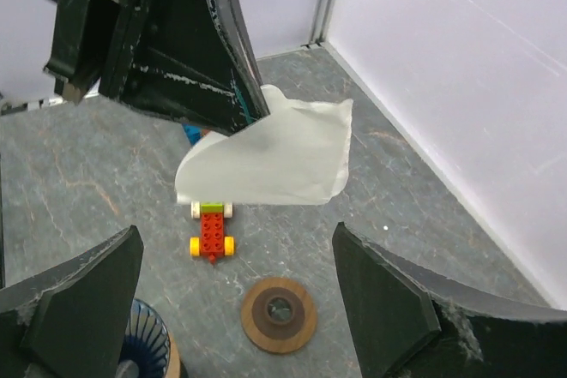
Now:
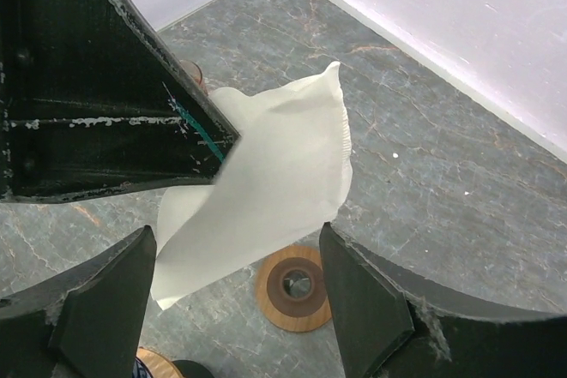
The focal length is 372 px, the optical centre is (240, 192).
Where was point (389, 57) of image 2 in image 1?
[398, 147]
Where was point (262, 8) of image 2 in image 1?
[303, 76]
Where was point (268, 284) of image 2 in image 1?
[255, 304]
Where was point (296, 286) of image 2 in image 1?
[277, 313]
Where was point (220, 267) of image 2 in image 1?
moved
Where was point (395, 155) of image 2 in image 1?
[386, 228]
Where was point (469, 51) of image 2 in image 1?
[464, 161]
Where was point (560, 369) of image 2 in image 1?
on the gripper
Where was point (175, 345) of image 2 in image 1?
hidden
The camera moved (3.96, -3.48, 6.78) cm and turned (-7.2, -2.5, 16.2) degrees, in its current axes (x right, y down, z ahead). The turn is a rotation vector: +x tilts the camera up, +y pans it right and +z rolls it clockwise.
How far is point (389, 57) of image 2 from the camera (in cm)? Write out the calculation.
In image 1: (398, 147)
Lens distortion: small
With the camera's turn undone = (398, 147) rotated by (7.2, 2.5, -16.2) degrees = (396, 50)
Disparity in x = 396 - 389 = 7 px, too small to triangulate
Depth by eye ≈ 58.4 cm
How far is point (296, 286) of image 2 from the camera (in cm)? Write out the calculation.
In image 1: (277, 313)
Lens distortion: small
With the camera's turn undone = (277, 313) rotated by (7.2, 2.5, -16.2) degrees = (317, 247)
Disparity in y = 247 - 286 = -39 px
Pixels from centre = 247 - 192 = 55 px
Depth = (focal length × move down - pixels from centre × move ahead) / disparity = (372 × (-3.48) - 55 × 6.78) / (-39) = (-1294.56 - 372.9) / (-39) = -1667.46 / (-39) = 42.8 cm
